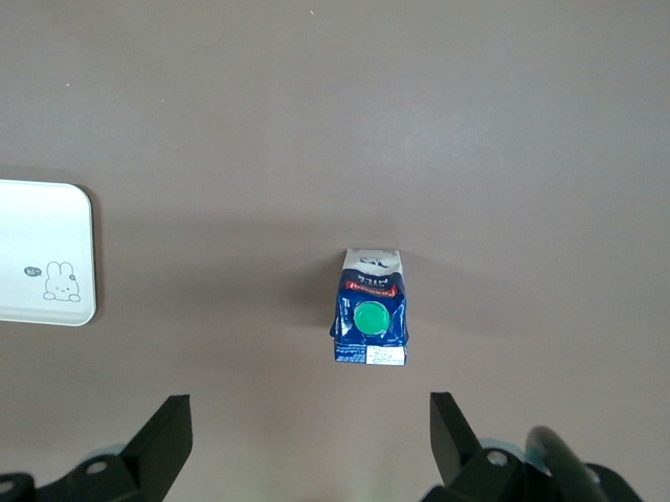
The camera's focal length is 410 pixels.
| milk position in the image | (371, 310) |
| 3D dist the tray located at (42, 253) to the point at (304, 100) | 46.0 cm |
